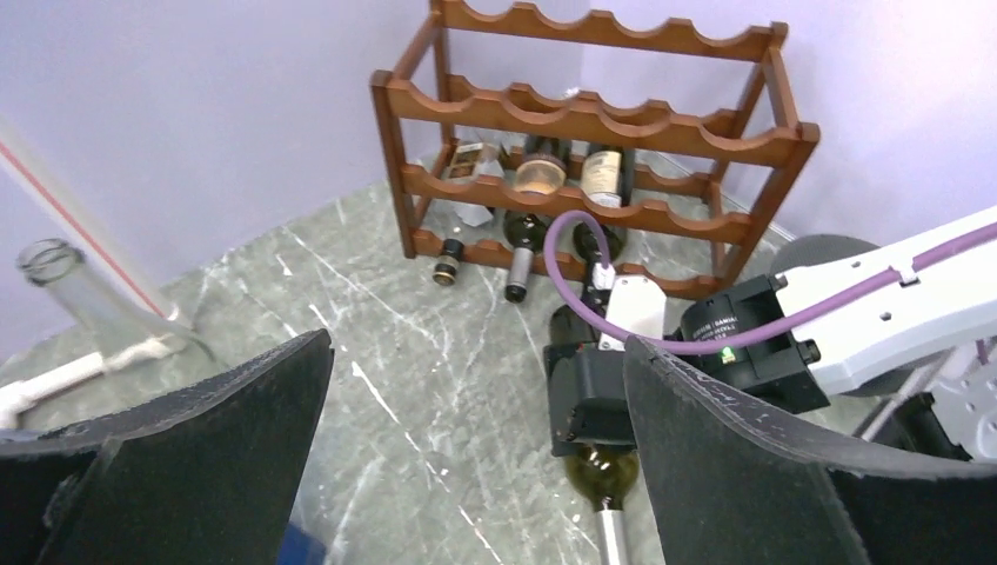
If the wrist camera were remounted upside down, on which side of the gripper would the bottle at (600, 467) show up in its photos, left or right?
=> Left
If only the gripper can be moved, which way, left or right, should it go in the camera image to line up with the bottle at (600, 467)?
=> Right
